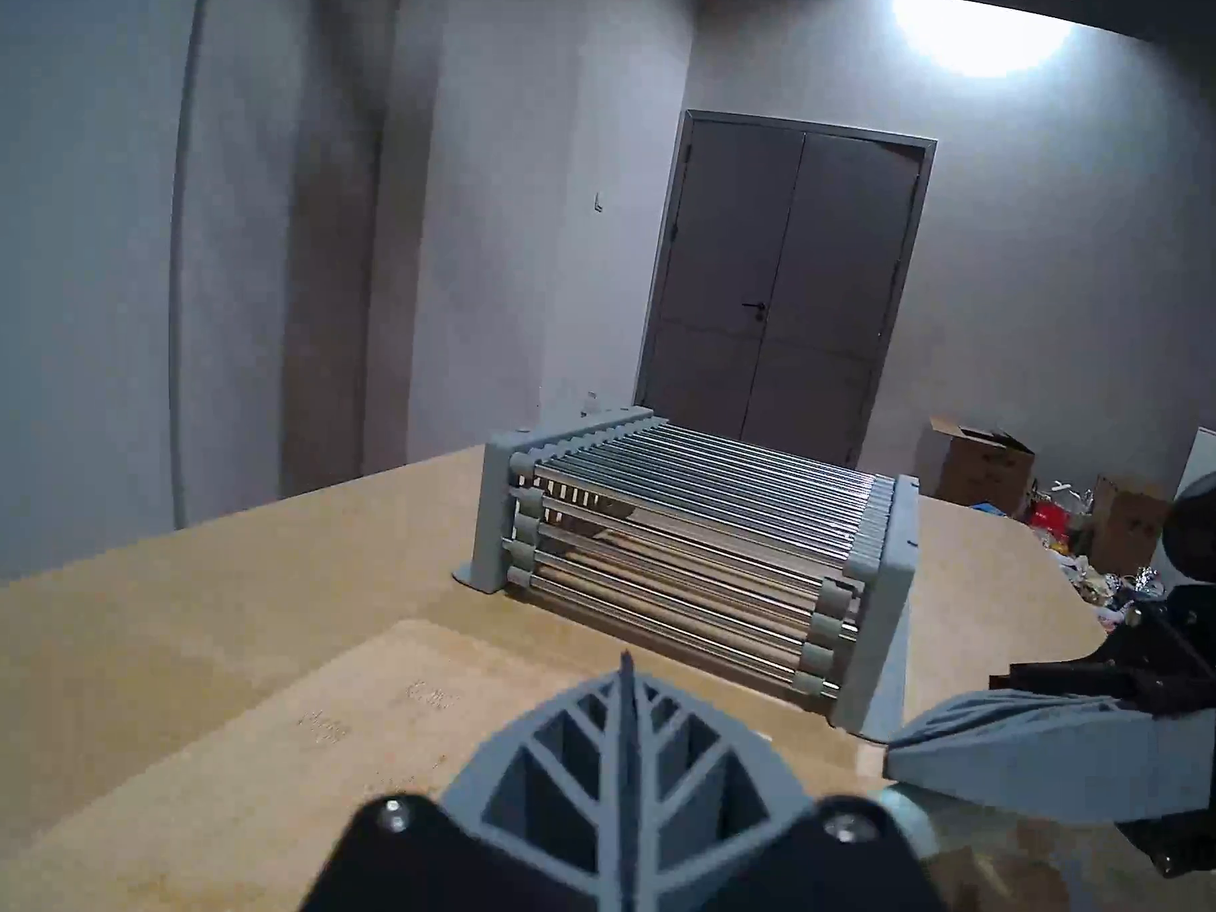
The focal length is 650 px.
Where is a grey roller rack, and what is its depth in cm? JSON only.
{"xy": [828, 549], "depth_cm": 30.2}
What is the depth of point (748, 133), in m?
4.02
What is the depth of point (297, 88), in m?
1.52
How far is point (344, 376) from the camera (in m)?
1.98
